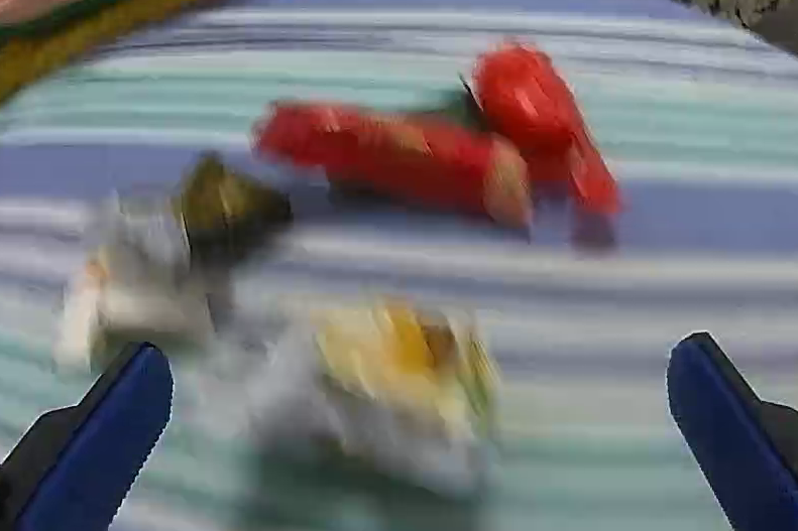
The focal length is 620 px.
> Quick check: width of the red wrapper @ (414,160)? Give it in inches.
1.4 inches
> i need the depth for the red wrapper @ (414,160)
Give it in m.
0.269 meters
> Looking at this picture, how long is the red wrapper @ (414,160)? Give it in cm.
12.3 centimeters
